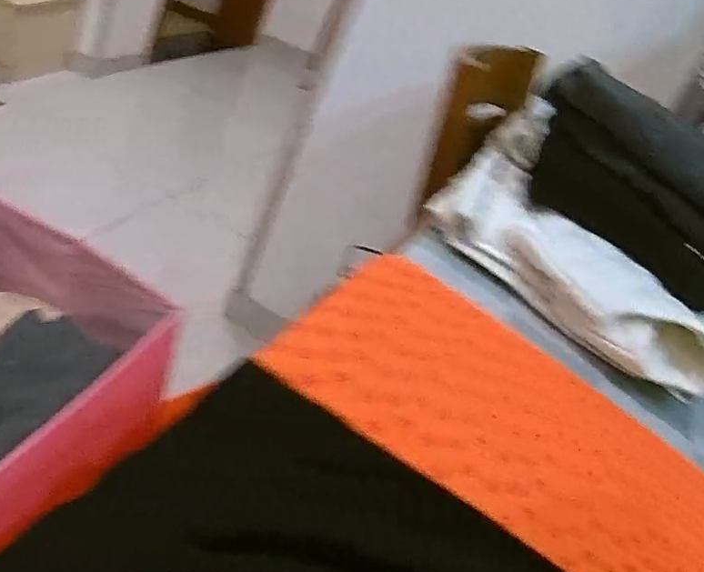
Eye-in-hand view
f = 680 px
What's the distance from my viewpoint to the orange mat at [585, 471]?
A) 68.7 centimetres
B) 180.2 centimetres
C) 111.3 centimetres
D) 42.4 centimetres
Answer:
D
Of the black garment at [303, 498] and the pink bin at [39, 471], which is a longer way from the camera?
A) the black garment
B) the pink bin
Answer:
B
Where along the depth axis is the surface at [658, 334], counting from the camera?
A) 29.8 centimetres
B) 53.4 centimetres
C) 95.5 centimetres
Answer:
B
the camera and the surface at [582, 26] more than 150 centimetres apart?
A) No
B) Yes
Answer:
A
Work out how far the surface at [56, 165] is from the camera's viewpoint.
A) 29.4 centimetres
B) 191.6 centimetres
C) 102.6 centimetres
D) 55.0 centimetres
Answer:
B
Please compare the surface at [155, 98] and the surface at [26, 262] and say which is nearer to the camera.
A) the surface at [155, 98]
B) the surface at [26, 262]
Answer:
B
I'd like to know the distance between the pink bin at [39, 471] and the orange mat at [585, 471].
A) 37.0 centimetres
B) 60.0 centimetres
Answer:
A
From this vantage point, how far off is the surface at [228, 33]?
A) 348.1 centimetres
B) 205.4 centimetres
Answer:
A
